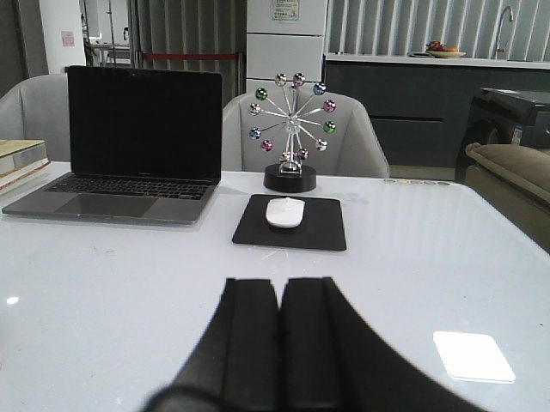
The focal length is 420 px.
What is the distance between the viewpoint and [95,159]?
83.9 centimetres

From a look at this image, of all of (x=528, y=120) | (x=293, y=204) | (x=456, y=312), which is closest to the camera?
(x=456, y=312)

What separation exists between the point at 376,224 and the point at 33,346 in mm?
493

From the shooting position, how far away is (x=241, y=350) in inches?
3.40

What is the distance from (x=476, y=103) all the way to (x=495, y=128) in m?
0.291

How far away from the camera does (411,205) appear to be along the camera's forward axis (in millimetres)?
763

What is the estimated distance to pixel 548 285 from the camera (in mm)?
522

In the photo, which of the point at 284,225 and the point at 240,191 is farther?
the point at 240,191

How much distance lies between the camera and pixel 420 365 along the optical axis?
0.386m

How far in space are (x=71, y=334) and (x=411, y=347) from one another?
324 millimetres

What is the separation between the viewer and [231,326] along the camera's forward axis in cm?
9.5

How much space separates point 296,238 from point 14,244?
1.266 feet

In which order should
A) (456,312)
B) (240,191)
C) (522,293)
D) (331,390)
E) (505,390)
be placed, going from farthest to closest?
(240,191) > (522,293) > (456,312) > (505,390) > (331,390)

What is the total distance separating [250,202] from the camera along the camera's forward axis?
74.1cm

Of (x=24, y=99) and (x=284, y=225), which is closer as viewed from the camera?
(x=284, y=225)

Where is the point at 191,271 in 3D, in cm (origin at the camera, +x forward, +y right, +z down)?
(52.3, -10.0, 9.3)

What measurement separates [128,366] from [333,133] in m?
0.771

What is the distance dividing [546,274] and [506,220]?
7.06 inches

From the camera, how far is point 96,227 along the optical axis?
2.062ft

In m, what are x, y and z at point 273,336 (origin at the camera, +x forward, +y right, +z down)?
(0.092, 0.000, 0.030)

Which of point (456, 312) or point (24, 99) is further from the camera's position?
point (24, 99)

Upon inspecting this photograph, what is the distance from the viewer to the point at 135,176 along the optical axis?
0.833 metres

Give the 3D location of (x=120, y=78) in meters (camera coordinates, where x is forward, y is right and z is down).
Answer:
(0.807, -0.287, -0.223)
